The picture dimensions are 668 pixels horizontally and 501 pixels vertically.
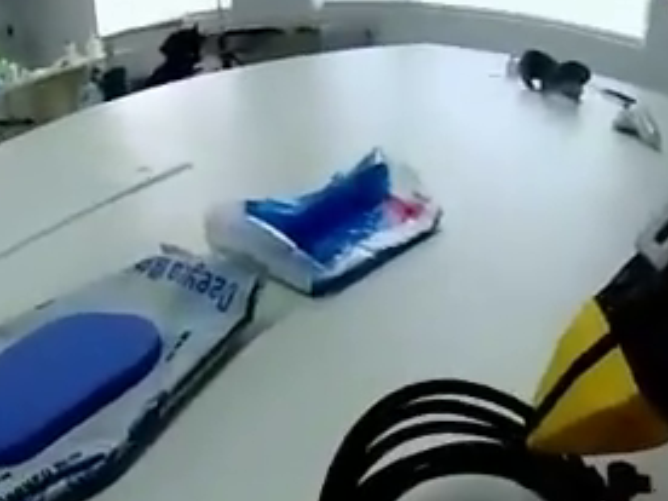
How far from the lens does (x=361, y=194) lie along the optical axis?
0.352 metres

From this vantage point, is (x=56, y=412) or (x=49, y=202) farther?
(x=49, y=202)

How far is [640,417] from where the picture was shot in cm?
11.2

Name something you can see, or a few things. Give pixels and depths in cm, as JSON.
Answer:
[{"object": "wipes pack", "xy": [54, 402], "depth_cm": 19.3}]

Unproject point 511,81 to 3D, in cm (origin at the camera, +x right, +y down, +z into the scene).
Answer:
(38.0, -38.9, 104.0)

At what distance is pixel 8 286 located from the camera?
1.039 ft

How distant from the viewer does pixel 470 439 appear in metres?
0.169

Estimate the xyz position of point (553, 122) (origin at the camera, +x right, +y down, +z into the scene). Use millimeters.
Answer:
(321, -208, 707)

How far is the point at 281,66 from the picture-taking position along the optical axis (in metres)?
1.177

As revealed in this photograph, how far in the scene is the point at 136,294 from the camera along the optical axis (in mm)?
277

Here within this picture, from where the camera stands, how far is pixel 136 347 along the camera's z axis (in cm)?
22.9

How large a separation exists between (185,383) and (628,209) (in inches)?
15.97

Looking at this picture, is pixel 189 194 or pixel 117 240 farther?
pixel 189 194

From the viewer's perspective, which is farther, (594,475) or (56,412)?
(56,412)

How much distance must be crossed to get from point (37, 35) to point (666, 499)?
228.59 inches

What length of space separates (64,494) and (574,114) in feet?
2.843

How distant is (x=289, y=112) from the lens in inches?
27.58

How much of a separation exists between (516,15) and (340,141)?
6.552ft
